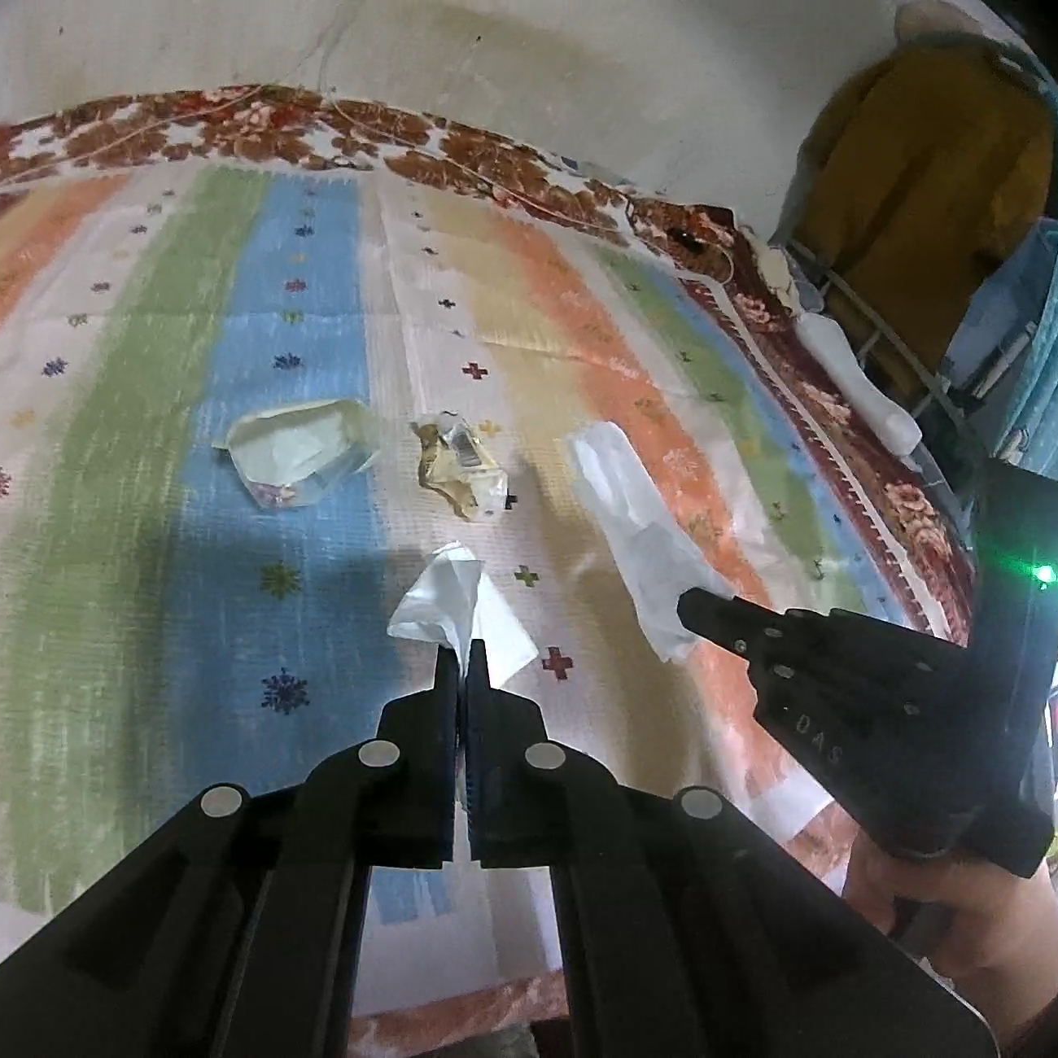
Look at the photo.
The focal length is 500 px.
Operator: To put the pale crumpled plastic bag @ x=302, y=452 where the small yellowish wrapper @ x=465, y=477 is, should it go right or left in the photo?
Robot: right
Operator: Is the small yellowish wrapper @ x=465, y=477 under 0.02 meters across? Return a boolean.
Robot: False
